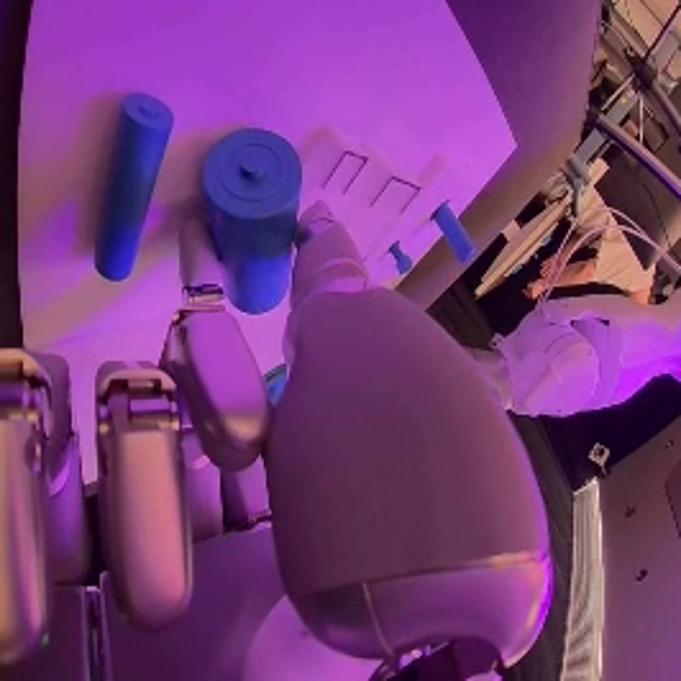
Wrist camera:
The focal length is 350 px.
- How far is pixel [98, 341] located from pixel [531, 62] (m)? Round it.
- I'd say 0.32 meters.
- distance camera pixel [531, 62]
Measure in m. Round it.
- The depth is 0.21 meters.
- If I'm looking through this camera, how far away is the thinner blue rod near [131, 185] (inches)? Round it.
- 3 inches, roughly.
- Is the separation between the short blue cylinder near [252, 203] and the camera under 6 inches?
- yes
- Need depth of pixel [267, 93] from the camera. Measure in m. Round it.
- Roughly 0.10 meters.
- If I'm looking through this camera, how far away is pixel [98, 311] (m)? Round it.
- Approximately 0.12 meters.
